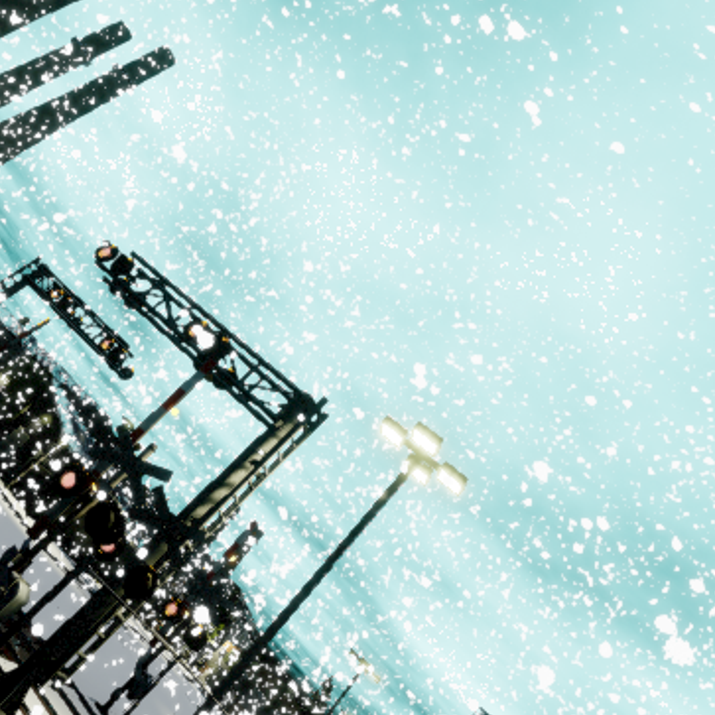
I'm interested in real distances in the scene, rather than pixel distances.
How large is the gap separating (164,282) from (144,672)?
13099mm

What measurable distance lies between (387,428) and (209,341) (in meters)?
10.4

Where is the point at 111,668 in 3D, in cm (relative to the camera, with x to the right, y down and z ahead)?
(-1251, 1512, 3317)

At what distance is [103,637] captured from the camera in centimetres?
1375

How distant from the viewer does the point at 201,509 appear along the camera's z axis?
48.6ft

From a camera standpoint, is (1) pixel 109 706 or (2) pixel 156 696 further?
(2) pixel 156 696

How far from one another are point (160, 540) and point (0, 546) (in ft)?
64.9

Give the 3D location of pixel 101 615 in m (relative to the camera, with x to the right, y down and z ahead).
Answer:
(-5.44, 5.24, 13.72)

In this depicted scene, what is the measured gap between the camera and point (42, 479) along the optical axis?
5752 cm

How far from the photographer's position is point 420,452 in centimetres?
1610

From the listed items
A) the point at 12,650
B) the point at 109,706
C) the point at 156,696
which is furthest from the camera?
the point at 156,696

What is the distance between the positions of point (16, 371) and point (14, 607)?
47.7 metres

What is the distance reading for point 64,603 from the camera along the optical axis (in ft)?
114

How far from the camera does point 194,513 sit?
579 inches

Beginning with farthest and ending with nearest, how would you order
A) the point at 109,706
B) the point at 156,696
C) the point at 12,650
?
the point at 156,696 > the point at 109,706 > the point at 12,650

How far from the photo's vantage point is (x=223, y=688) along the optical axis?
529 inches

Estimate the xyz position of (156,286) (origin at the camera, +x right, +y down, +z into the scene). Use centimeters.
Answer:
(-592, -215, 1777)

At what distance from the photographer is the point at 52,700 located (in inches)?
668

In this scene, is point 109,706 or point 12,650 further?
point 109,706

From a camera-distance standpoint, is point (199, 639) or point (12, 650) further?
point (199, 639)

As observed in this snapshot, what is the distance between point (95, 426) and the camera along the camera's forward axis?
6362 cm

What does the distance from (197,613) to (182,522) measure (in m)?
9.69

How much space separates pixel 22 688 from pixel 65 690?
6974mm
